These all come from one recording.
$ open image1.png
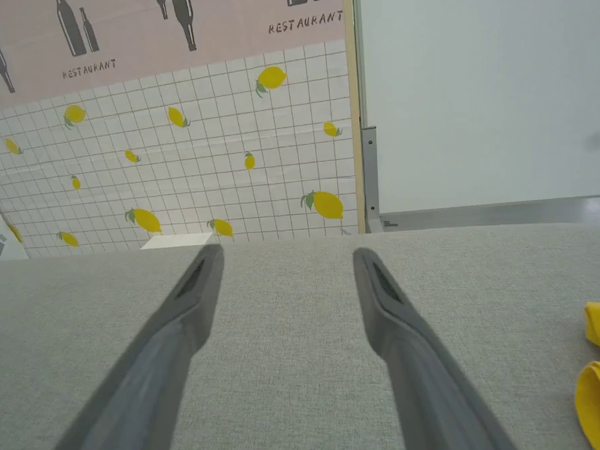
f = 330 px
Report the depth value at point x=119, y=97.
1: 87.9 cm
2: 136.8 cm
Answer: 1
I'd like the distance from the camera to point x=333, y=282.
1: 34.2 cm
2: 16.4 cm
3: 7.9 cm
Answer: 1
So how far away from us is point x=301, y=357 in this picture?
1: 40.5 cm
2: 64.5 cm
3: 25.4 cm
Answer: 3
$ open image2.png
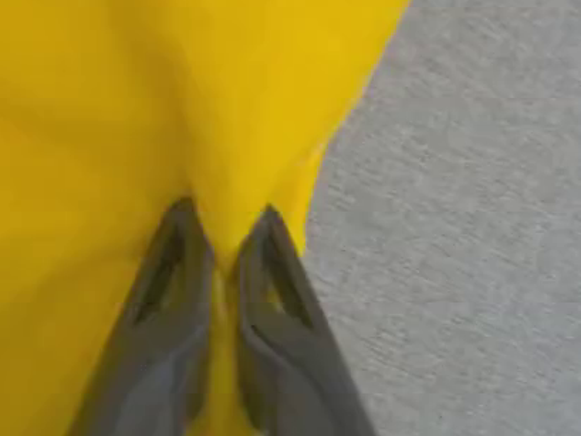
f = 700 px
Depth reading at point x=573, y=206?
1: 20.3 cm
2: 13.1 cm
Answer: 1
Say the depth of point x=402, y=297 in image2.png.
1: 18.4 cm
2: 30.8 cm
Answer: 1
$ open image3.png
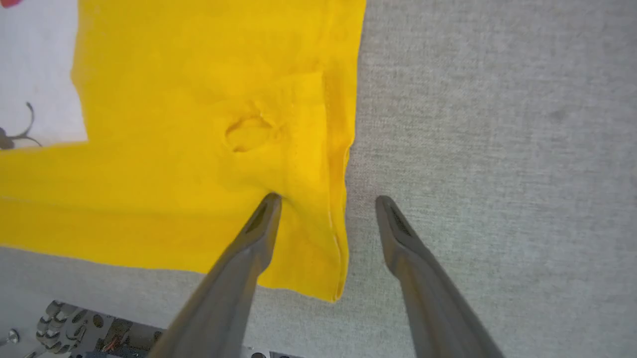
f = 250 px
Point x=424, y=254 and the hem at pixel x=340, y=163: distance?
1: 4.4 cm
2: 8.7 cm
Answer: 1
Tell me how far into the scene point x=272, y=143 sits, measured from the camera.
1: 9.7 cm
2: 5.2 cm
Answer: 1
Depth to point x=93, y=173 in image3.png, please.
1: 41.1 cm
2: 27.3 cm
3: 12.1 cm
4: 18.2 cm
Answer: 3
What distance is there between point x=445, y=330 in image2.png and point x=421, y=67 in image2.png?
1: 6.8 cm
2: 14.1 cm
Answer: 1
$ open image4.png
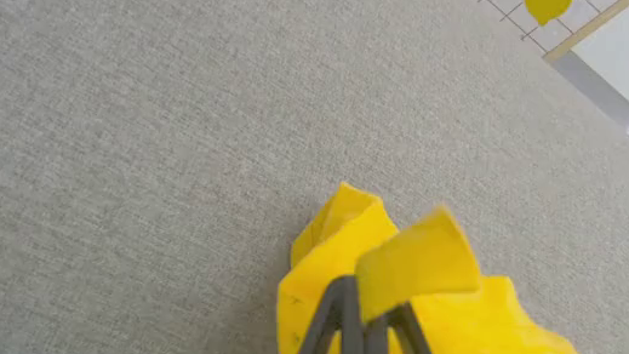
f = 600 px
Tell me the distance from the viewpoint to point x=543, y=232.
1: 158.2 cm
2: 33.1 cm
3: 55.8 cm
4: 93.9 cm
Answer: 2
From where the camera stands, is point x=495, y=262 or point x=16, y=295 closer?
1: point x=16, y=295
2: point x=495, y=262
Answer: 1
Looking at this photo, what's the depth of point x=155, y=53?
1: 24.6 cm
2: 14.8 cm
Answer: 1
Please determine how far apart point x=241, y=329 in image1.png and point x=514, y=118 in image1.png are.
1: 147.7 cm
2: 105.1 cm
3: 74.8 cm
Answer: 2
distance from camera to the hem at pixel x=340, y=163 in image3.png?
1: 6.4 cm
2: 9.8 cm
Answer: 2
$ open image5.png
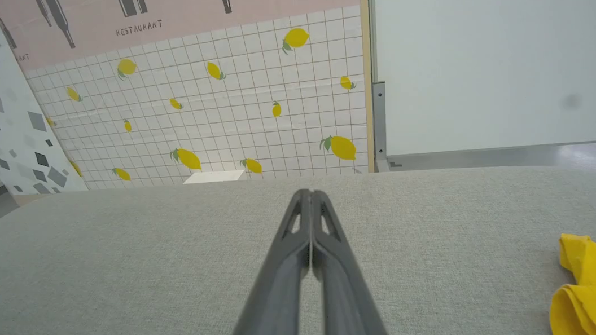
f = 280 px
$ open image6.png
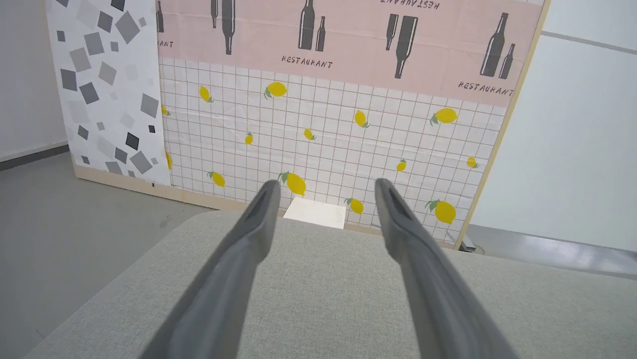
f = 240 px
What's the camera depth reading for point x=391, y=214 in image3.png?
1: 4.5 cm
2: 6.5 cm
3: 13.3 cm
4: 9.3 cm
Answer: 4
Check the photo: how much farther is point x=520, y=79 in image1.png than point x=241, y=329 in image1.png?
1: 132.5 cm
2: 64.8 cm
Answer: 2
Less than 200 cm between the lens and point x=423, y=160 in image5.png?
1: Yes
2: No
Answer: 1
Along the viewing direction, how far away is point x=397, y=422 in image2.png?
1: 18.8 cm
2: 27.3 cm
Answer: 1
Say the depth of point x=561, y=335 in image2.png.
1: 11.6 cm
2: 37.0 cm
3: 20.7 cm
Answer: 3
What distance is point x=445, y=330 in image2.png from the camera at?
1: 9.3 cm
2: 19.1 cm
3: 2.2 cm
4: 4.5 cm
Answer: 2
